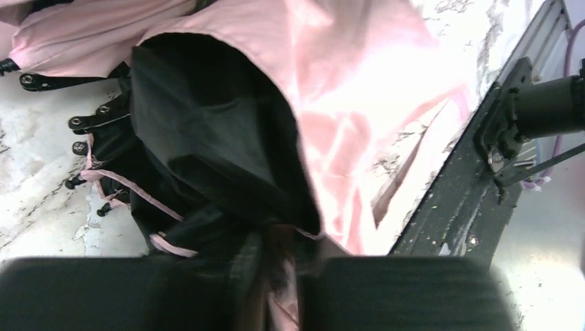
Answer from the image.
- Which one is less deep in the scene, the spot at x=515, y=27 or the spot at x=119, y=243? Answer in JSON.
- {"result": "spot at x=119, y=243"}
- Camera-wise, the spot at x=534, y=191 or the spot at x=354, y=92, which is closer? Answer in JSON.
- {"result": "spot at x=354, y=92"}
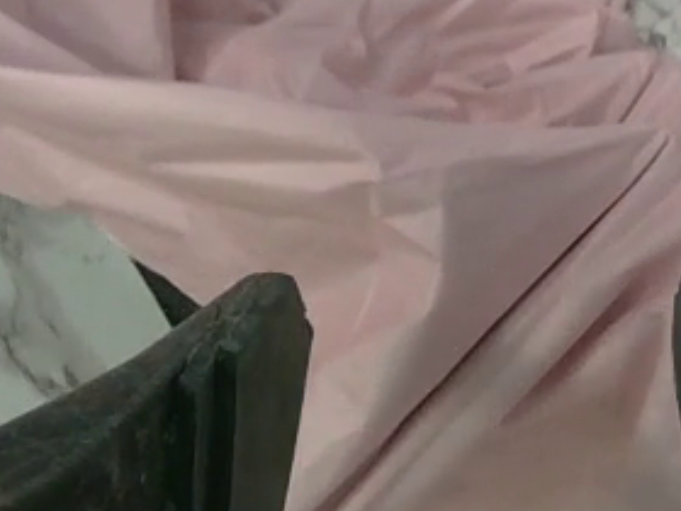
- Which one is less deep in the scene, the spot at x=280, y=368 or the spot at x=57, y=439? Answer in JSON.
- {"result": "spot at x=57, y=439"}
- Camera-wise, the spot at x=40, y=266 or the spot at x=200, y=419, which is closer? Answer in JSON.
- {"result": "spot at x=200, y=419"}
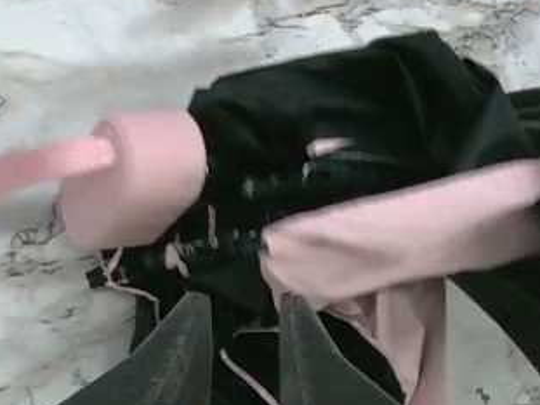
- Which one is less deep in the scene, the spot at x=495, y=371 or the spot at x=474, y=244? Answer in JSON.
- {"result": "spot at x=474, y=244"}
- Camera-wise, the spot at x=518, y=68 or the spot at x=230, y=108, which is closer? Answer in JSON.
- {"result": "spot at x=230, y=108"}
